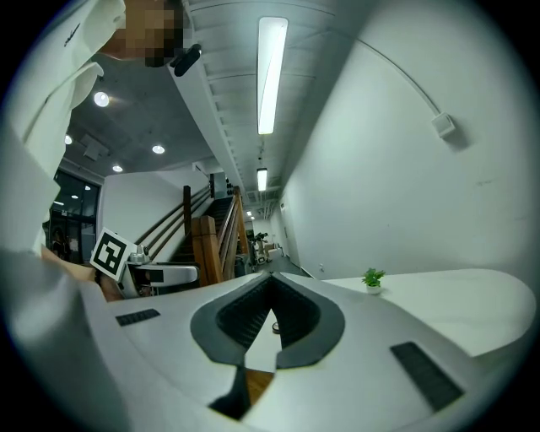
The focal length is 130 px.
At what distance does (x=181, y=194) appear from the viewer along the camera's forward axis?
3.00 metres

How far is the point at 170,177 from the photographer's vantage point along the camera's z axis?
2.57m

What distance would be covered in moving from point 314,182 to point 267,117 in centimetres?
102.0

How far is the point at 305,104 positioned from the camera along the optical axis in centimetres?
139.7

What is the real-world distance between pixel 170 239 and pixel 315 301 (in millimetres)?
3128

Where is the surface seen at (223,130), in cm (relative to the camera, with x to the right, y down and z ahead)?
(-72.2, -116.7, 159.2)

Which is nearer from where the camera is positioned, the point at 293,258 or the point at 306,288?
the point at 306,288

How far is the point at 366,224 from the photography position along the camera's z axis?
2.875 ft

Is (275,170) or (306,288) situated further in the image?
(275,170)

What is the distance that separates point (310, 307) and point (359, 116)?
1159mm

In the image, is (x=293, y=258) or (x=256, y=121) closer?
(x=256, y=121)

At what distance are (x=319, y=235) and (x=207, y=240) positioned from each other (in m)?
1.48

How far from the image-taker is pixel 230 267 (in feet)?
5.78

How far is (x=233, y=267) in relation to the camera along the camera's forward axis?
6.373ft

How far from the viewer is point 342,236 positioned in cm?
123.6

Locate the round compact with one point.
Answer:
(276, 328)

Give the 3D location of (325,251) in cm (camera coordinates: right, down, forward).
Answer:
(72.1, 55.4, 164.4)

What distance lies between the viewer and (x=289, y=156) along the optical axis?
2.60 metres
